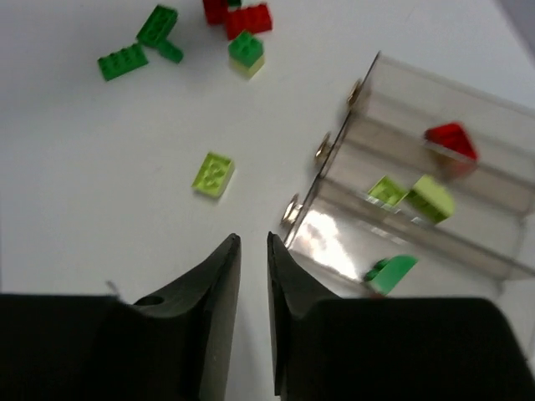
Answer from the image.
Considering the dark green brick at (246, 49) and the red lego at (253, 18), which is farther from the gripper's fingertip position?
Answer: red lego
Assuming the gripper does not move, does the dark green lego at (129, 58) need to slide leftward to line up with it? (yes/no)
Answer: No.
